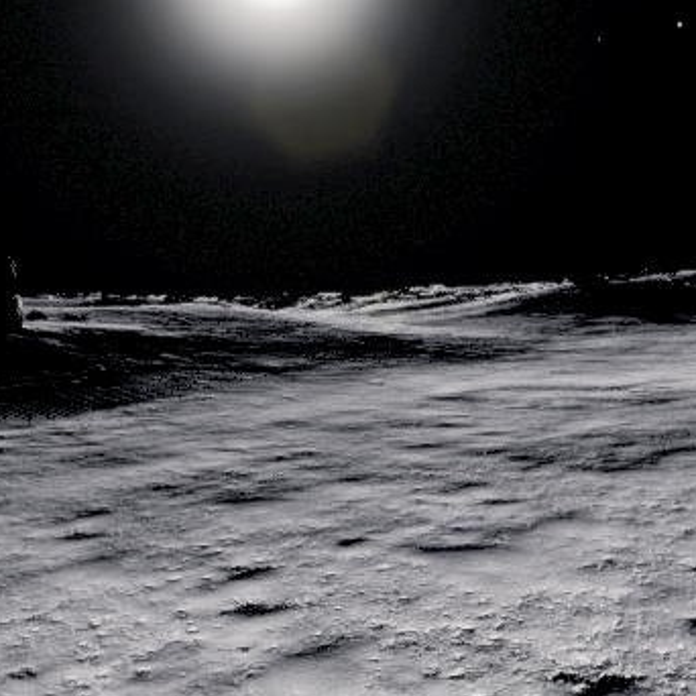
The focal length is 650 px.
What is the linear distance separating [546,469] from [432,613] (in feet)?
18.2

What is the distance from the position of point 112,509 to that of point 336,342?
18583 mm

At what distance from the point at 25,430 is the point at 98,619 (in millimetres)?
12290

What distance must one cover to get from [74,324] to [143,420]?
1433 centimetres

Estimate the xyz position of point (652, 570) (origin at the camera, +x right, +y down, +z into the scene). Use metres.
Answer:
(3.02, 2.22, 6.00)

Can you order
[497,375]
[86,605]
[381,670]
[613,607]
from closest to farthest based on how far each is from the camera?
1. [381,670]
2. [613,607]
3. [86,605]
4. [497,375]

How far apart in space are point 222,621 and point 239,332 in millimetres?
25318

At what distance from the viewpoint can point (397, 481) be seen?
10.6 metres

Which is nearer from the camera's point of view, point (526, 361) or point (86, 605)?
point (86, 605)

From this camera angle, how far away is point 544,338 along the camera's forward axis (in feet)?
101

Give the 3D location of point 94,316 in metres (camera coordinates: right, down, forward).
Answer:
(-12.14, -1.31, 33.49)

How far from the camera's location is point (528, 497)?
29.5 ft

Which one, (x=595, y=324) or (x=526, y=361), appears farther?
(x=595, y=324)

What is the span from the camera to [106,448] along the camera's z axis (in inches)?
579

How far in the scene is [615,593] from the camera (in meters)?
5.60

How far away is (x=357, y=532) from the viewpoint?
324 inches

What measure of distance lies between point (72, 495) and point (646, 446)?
398 inches

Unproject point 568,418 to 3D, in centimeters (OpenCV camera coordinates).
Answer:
(514, 167, 1449)

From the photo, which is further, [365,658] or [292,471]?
[292,471]

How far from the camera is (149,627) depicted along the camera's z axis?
237 inches

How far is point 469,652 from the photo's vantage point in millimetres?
4864

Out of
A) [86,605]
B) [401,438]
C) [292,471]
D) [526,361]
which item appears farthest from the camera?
[526,361]

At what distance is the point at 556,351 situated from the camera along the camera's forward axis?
2673 centimetres
